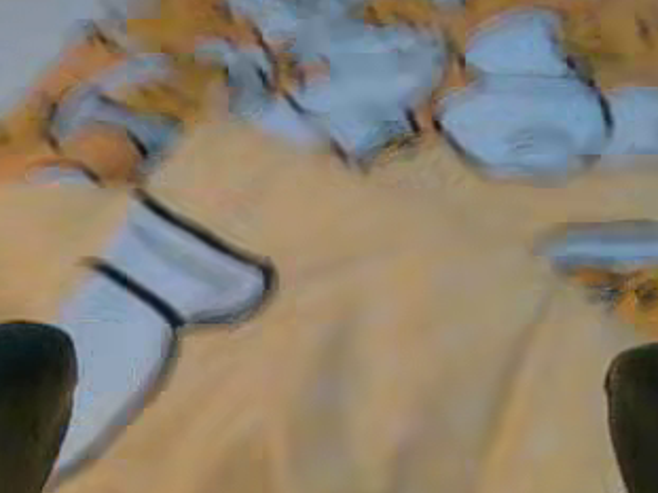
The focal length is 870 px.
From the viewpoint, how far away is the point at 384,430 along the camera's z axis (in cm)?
29.1

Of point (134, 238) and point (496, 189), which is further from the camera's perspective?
point (496, 189)

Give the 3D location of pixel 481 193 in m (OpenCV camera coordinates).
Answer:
(0.088, -0.030, 0.512)

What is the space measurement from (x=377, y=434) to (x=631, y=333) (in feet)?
0.35

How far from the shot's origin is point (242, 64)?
719 millimetres

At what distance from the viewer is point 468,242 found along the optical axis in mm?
358

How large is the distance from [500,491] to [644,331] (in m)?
0.14

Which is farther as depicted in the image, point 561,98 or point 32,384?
point 561,98

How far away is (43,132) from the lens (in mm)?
609

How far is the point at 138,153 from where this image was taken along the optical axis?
579 millimetres

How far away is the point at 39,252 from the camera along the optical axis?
0.42 m

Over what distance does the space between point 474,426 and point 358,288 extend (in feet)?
0.24

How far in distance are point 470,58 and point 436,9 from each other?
143 mm

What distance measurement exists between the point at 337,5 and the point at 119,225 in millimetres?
516

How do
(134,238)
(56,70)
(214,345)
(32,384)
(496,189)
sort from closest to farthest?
(32,384) → (214,345) → (134,238) → (496,189) → (56,70)

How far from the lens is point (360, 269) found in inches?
13.70

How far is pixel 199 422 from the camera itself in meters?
0.30

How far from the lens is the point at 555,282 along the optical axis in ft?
1.12

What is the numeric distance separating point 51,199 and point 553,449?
0.31 m

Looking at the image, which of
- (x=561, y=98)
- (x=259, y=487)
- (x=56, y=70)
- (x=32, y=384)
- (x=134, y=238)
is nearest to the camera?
(x=32, y=384)

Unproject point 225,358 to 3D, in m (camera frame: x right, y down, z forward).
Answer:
(-0.040, 0.043, 0.322)

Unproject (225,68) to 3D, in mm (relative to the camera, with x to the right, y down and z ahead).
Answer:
(-87, -147, 715)

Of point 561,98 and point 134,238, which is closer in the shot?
point 134,238
